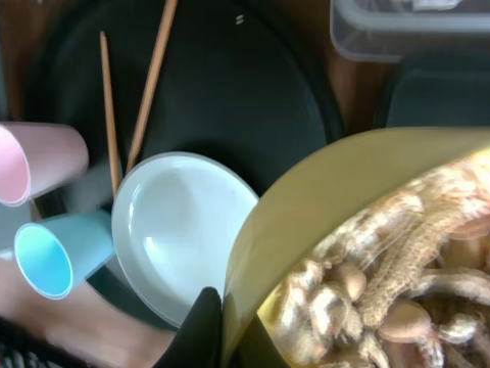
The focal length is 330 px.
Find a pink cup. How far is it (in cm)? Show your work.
Position in the image: (29, 153)
Endpoints: (30, 123), (30, 197)
Apparent size = 197 - 123 = 74 px
Physical size ≈ 7.2 cm
Distance = focal length · physical size / apparent size = 330 · 7.2 / 74 = 32.1 cm
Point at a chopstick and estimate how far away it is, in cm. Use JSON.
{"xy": [158, 50], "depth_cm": 30.2}
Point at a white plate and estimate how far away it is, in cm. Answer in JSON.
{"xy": [186, 202], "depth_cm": 33.1}
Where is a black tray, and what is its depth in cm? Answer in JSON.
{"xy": [244, 111], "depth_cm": 28.5}
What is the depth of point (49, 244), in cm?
35.1
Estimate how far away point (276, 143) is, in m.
0.280
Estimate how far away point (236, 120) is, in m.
0.290
